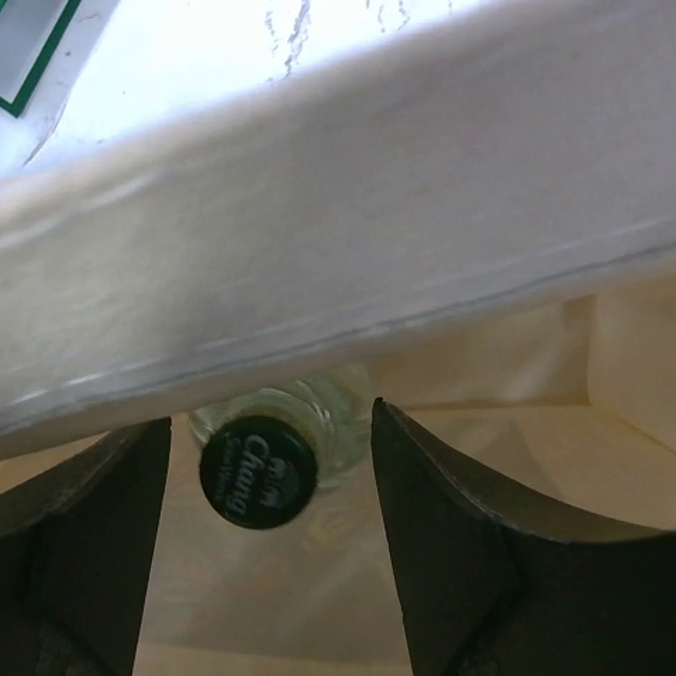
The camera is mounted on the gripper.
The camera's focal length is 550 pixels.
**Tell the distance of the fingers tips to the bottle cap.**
1.1 inches

